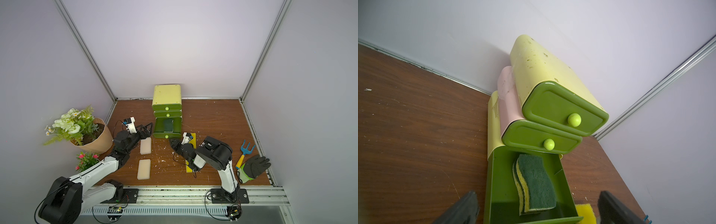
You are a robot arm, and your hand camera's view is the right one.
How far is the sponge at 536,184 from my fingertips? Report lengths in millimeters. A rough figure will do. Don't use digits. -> one hundred ninety-six millimetres
